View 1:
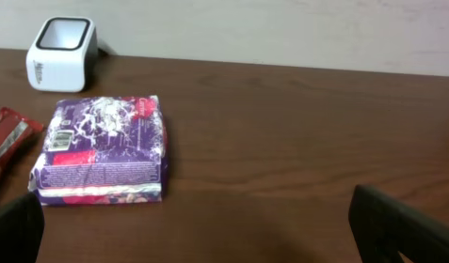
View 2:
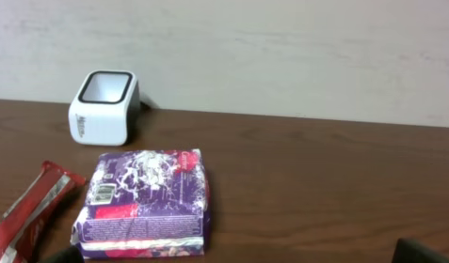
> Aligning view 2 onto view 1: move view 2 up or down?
up
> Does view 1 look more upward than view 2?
no
